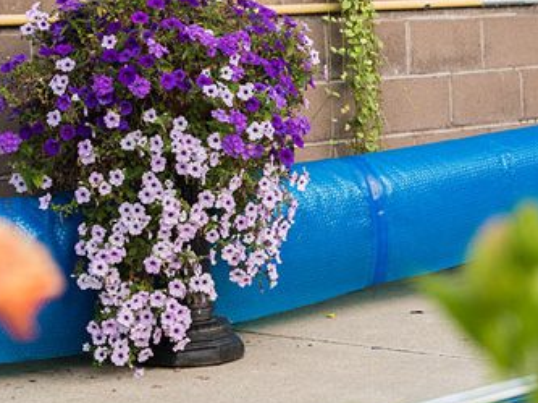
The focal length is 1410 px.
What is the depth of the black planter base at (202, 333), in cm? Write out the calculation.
Opposite edges: (147, 363), (245, 351)
True size ≈ 28.9 cm
Apparent size = sqrt((245 - 147)^2 + (363 - 351)^2) = 99 px
Depth = focal length * true size / apparent size = 1410 * 28.9 / 99 = 411.6 cm
